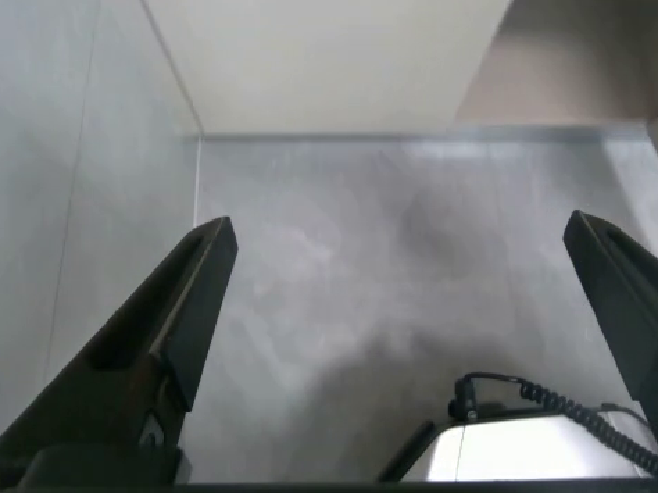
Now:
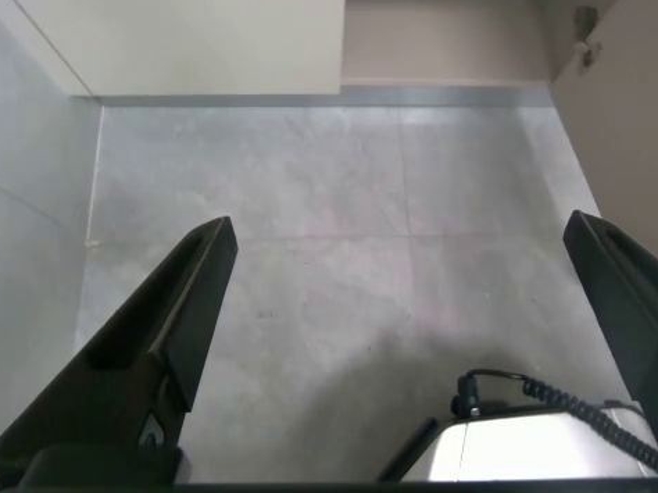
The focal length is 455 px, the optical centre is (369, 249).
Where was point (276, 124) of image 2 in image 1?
[371, 158]
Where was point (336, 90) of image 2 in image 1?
[444, 128]
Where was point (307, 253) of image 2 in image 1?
[409, 289]
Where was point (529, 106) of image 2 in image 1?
[620, 141]
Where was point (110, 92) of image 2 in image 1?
[222, 130]
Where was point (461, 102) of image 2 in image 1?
[554, 138]
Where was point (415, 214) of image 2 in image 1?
[512, 249]
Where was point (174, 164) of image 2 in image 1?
[271, 198]
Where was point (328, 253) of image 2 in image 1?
[430, 289]
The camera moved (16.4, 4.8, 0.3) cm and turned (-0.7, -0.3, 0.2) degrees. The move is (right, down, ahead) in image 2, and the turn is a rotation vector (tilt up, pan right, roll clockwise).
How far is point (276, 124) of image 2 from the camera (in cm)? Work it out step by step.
In image 1: (371, 158)
Lens distortion: small
Corrected for the turn = (371, 158) rotated by (0.7, 0.3, -0.2) degrees = (373, 152)
Shift in x = 373 - 276 = 97 px
Pixels from centre = 373 - 369 = 4 px
Depth = (focal length · move right - pixels from centre · move ahead) / shift = (455 · 16.4 - 4 · 0.3) / 97 = (7462 - 1.2) / 97 = 7460.8 / 97 = 76.9 cm
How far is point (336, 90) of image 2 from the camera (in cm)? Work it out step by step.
In image 1: (444, 128)
Lens distortion: small
Corrected for the turn = (444, 128) rotated by (0.7, 0.3, -0.2) degrees = (446, 122)
Shift in x = 446 - 336 = 110 px
Pixels from centre = 446 - 369 = 77 px
Depth = (focal length · move right - pixels from centre · move ahead) / shift = (455 · 16.4 - 77 · 0.3) / 110 = (7462 - 23.1) / 110 = 7438.9 / 110 = 67.6 cm
